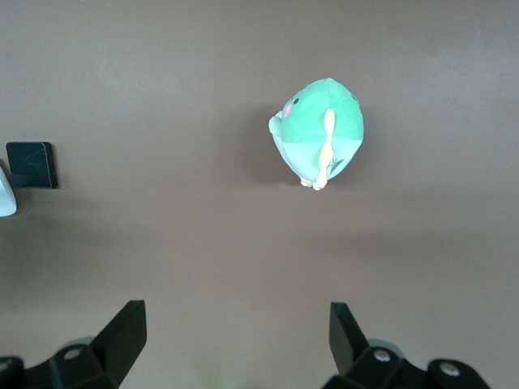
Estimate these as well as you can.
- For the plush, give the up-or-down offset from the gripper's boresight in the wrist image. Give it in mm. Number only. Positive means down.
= -107
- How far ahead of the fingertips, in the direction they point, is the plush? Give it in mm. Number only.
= 212
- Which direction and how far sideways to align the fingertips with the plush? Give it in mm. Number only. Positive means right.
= 81
